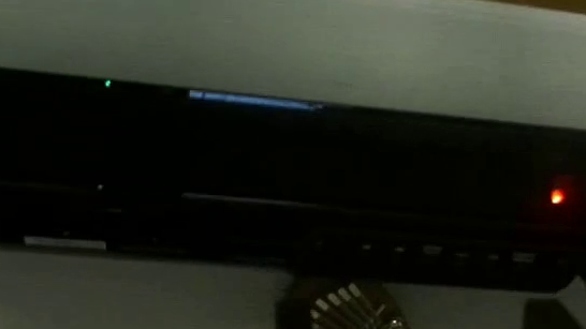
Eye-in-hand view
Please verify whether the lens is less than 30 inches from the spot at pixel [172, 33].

yes

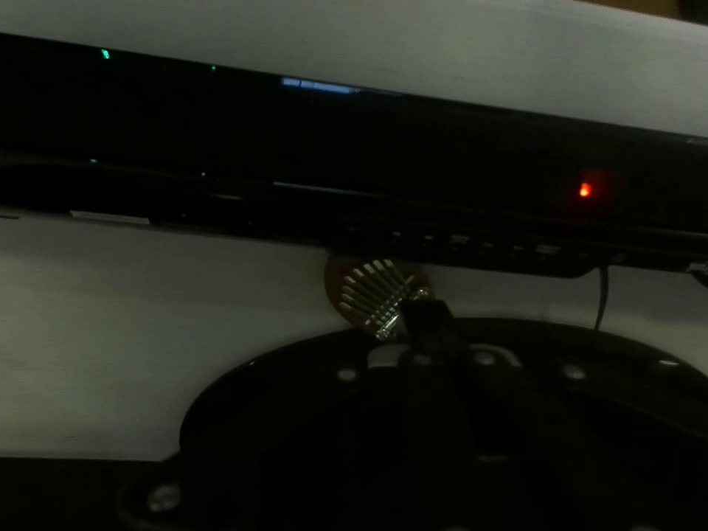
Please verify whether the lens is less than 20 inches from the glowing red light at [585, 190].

yes

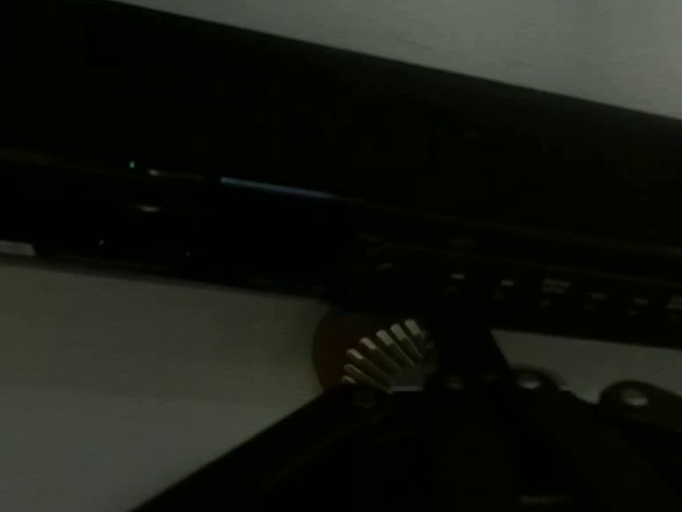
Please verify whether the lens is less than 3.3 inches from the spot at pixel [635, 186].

no

